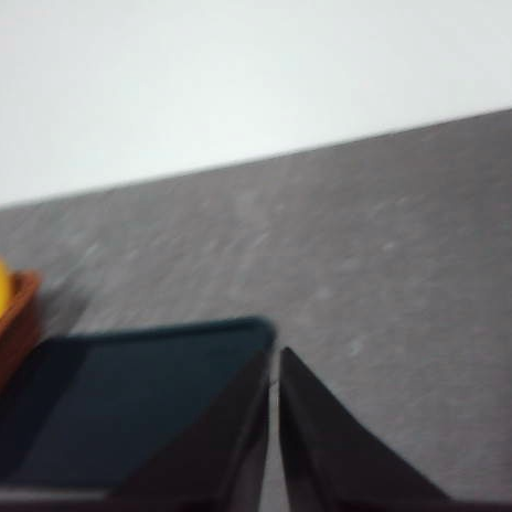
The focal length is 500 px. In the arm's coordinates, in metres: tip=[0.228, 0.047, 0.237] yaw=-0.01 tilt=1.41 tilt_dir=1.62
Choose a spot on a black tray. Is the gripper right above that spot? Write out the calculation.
Black tray: pixel (120, 406)
Where the gripper would land: below the picture
Gap right in the picture ≈ -0.205 m
Gap up in the picture ≈ 0.204 m
Picture right, in the arm's axes = (cos(yaw), sin(yaw)) = (cos(-0.01), sin(-0.01)) = (1.000, -0.010)
Picture up, in the arm's axes = (-sin(yaw), cos(yaw)) = (0.010, 1.000)
Move = gap right × picture right + gap up × picture up = -0.205 × (1.000, -0.010) + 0.204 × (0.010, 1.000) = (-0.203, 0.206) m
New position = tip + move = (0.228, 0.047) + (-0.203, 0.206) = (0.025, 0.253) m
Length of the move = √((-0.203)² + 0.206²) = 0.289 m
Lined up (within 0.02 m)? 0.289 ≥ 0.02, so no
